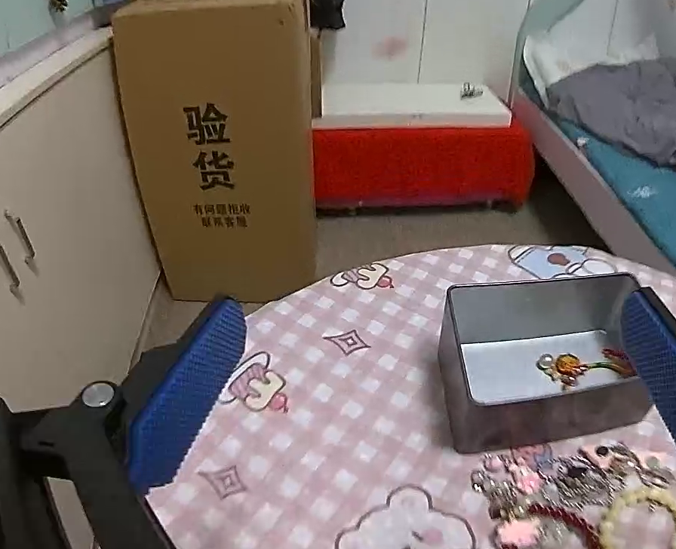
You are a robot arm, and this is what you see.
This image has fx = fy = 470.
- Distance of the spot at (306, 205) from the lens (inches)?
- 46.2 inches.
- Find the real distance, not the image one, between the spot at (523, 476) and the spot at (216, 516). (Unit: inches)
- 7.5 inches.
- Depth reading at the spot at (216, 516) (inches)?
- 10.1 inches.
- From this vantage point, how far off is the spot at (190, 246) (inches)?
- 48.5 inches.
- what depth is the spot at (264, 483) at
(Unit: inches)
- 10.8 inches.
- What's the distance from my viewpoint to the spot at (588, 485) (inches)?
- 9.8 inches.
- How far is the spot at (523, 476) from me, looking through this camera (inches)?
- 10.3 inches.
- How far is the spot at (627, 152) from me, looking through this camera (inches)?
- 43.7 inches.
